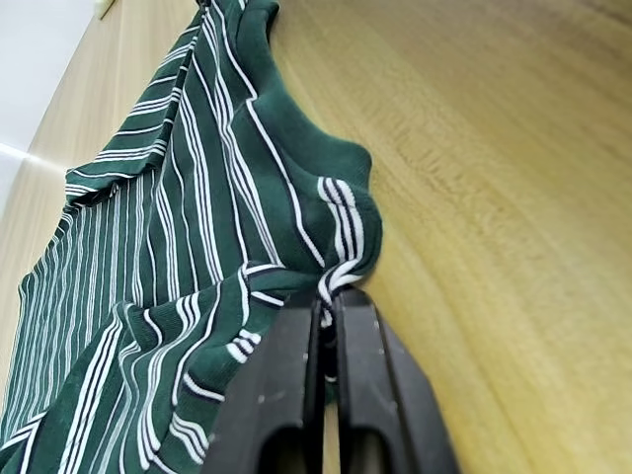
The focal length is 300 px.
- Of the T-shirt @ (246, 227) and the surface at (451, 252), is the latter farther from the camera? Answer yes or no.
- no
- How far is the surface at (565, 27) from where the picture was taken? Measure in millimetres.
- About 88 millimetres from the camera.
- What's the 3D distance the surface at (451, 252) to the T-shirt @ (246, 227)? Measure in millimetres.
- They're about 84 millimetres apart.
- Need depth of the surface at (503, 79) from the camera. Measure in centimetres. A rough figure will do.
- About 10 centimetres.
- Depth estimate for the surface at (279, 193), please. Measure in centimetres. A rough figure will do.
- 12 centimetres from the camera.
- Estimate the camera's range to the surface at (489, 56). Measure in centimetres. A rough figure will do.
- The surface at (489, 56) sits about 10 centimetres away.
